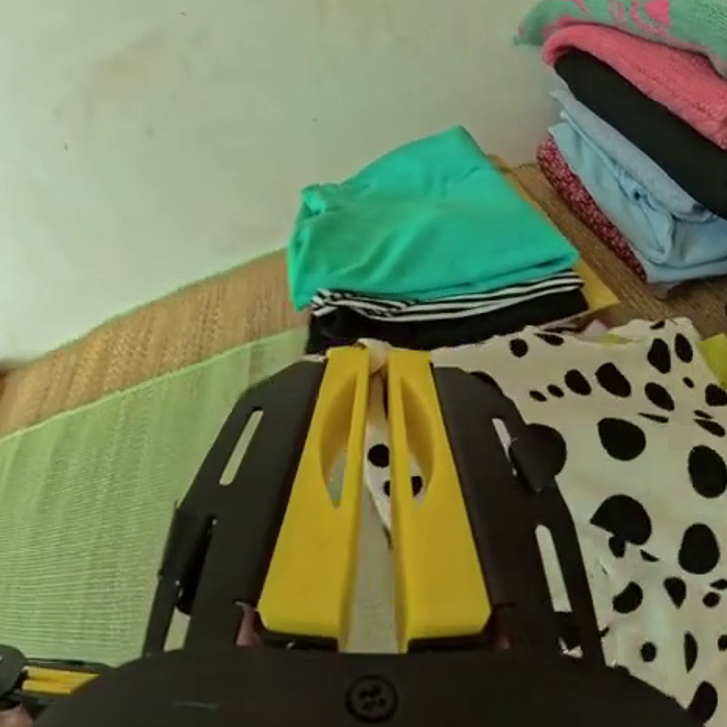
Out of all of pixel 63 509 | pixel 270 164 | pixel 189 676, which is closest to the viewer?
pixel 189 676

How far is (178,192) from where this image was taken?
94.3cm

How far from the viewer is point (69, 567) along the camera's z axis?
64.4 cm

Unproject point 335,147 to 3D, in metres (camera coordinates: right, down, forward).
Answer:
(-0.064, -0.486, 0.912)

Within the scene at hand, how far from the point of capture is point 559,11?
0.550 meters

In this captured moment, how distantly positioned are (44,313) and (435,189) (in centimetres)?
120.2

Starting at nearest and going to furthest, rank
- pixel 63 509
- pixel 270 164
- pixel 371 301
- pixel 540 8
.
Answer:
1. pixel 371 301
2. pixel 540 8
3. pixel 63 509
4. pixel 270 164

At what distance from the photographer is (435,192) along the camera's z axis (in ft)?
2.054

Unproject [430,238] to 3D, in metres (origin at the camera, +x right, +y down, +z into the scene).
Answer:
(0.078, -0.145, 0.493)

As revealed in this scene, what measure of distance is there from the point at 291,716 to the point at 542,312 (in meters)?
0.487

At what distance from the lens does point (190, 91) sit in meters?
0.781

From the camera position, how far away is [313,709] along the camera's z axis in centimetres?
4.4

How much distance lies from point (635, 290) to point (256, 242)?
2.847 feet

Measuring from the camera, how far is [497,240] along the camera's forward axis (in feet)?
1.566

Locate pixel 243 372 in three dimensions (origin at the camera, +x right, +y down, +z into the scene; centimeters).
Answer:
(-22.8, 1.8, 81.1)

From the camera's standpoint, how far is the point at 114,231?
3.239 feet

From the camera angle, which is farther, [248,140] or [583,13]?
[248,140]

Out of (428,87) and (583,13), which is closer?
(583,13)

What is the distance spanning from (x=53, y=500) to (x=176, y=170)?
0.784m

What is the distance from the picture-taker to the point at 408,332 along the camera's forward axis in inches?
18.97

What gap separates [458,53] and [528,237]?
1.946 feet

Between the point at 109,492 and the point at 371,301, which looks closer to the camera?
the point at 371,301

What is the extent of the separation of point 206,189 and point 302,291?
2.143ft
